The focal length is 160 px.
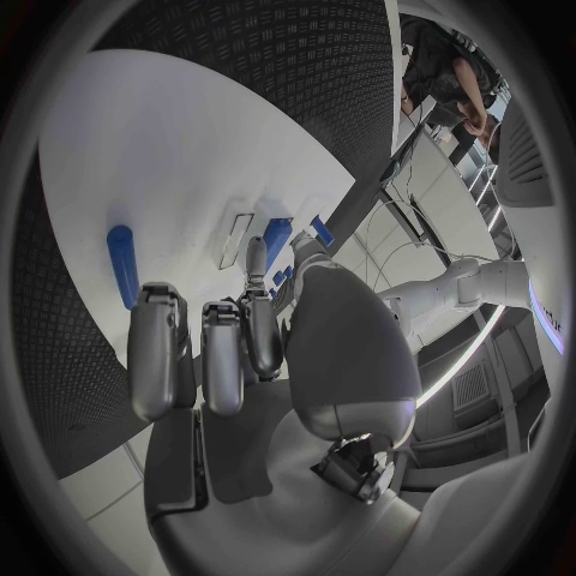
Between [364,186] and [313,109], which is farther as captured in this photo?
[364,186]

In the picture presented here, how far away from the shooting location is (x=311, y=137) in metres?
0.122

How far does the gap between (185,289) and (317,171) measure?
0.179 meters

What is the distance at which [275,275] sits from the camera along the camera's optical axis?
322 millimetres

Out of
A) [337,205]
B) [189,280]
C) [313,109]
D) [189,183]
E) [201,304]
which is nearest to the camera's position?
[189,183]

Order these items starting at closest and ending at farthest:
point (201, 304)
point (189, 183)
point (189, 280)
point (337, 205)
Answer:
1. point (189, 183)
2. point (189, 280)
3. point (201, 304)
4. point (337, 205)

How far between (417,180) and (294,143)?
1.327 metres

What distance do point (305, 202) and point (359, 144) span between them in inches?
4.74

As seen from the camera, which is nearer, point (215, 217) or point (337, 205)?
point (215, 217)

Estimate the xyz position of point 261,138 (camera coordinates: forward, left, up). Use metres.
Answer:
(0.091, 0.015, 0.081)

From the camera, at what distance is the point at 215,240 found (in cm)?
13.0

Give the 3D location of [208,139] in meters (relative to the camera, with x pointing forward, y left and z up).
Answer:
(0.068, 0.041, 0.064)

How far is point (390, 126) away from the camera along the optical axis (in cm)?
21.2

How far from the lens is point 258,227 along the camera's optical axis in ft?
0.467

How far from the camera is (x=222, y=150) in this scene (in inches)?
3.10

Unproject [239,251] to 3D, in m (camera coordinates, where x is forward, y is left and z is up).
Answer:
(0.152, 0.043, 0.028)

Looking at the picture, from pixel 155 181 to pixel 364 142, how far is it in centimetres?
27.7

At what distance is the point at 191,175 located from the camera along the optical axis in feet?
0.247

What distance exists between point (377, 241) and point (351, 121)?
134.5cm

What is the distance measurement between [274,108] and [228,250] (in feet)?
0.319

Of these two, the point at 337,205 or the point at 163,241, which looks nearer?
the point at 163,241

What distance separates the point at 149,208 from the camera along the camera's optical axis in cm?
6.6

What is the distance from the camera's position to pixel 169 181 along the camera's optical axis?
6.7 cm
